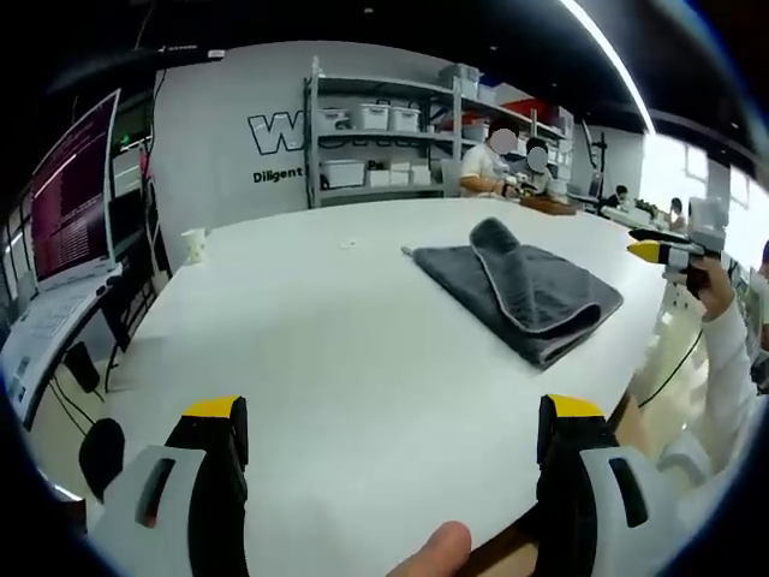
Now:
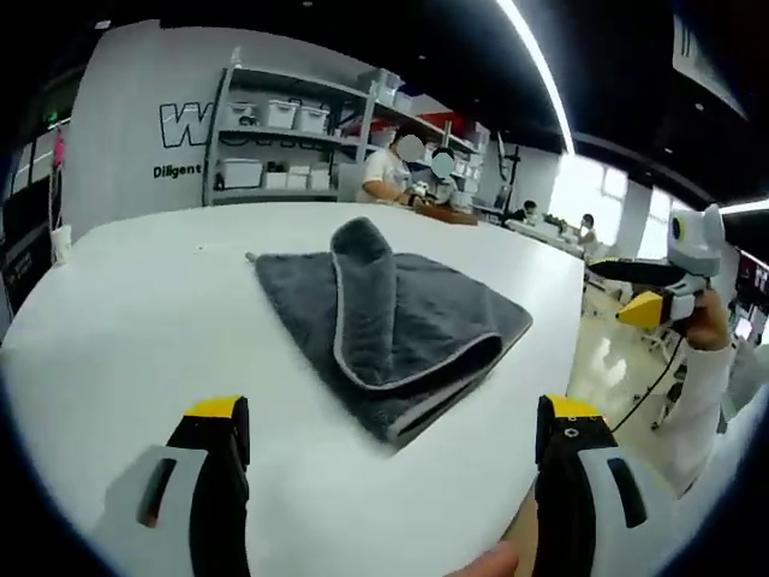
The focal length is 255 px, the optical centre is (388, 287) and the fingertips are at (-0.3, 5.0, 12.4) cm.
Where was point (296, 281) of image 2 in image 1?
[453, 268]
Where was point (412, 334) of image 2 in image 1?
[544, 302]
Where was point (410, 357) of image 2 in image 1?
[545, 316]
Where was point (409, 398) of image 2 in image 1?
[548, 339]
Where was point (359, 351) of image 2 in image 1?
[516, 311]
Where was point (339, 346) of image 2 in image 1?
[504, 308]
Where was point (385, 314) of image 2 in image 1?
[527, 289]
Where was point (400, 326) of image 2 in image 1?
[537, 297]
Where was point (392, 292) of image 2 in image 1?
[528, 275]
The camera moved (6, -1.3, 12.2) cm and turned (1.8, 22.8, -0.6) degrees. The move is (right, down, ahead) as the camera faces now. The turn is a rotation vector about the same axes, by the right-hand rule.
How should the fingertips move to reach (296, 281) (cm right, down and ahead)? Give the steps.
Match in image 1: (453, 268)
Lens distortion: too large to triangulate
Estimated depth: about 33.1 cm
Right of the camera: about -12.6 cm
Down from the camera: about -0.8 cm
Offset = (right, down, depth) - fingertips = (-12.6, -0.8, 33.1) - (-0.3, 5.0, 12.4) = (-12.3, -5.8, 20.7) cm
Would closing now pinch that exact spot? no
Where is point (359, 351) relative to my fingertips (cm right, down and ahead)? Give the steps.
Match in image 1: (516, 311)
Lens distortion: too large to triangulate
Estimated depth: about 20.9 cm
Right of the camera: about -2.4 cm
Down from the camera: about 5.4 cm
Offset = (right, down, depth) - fingertips = (-2.4, 5.4, 20.9) - (-0.3, 5.0, 12.4) = (-2.1, 0.4, 8.5) cm
Would closing now pinch that exact spot? no
